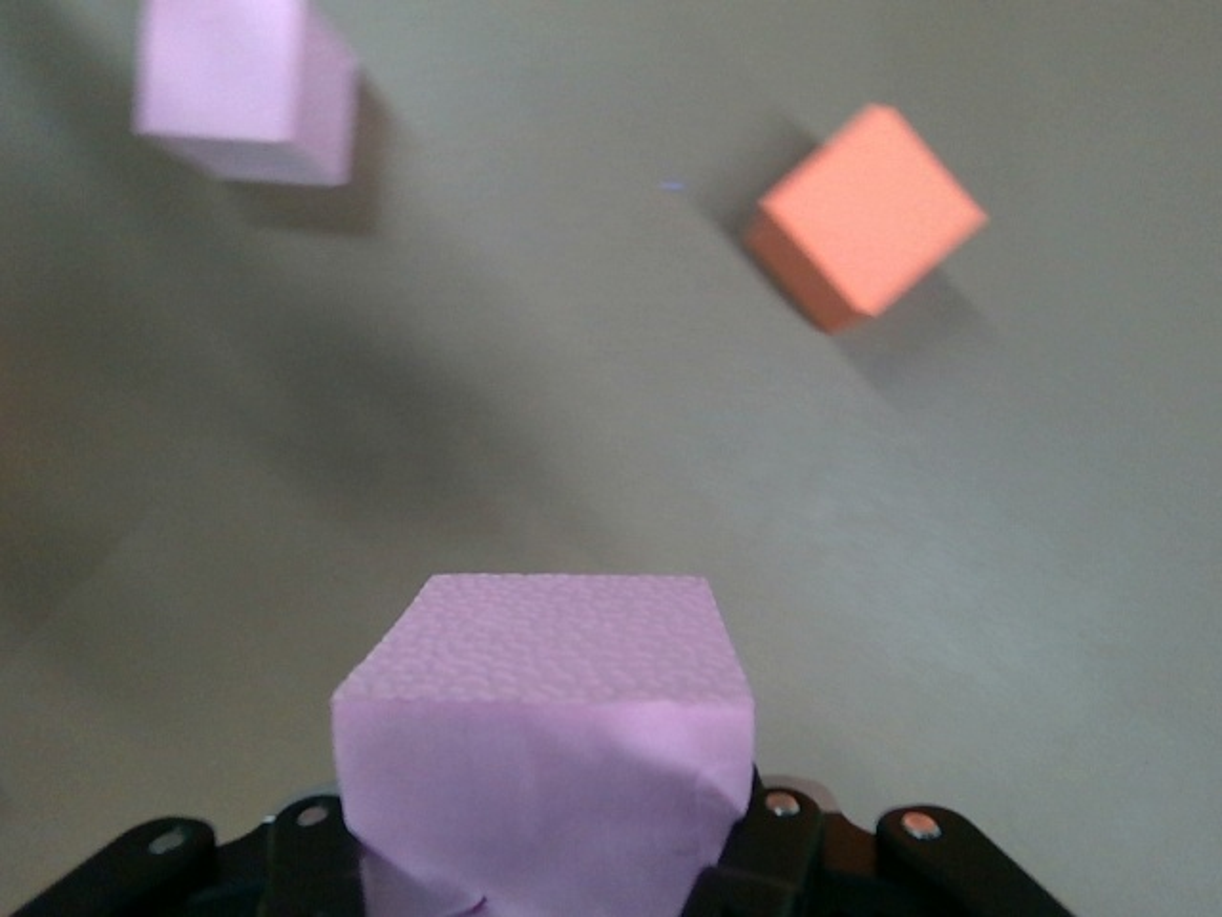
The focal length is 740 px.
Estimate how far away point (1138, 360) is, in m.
0.348
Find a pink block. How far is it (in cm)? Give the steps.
Pixel: (545, 734)
Opposite edges: (335, 746), (753, 746)
Span in the image = 753 − 335 = 418 px
Actual span ≈ 5.8 cm
Depth = focal length × actual span ÷ span in the image = 740 × 5.8 ÷ 418 = 10.3 cm
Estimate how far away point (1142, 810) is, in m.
0.359
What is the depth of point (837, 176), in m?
0.288
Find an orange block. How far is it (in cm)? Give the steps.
Pixel: (871, 211)
Opposite edges: (782, 289), (935, 156)
Span in the image = √((935 − 782)² + (289 − 156)²) = 203 px
Actual span ≈ 8.4 cm
Depth = focal length × actual span ÷ span in the image = 740 × 8.4 ÷ 203 = 30.6 cm
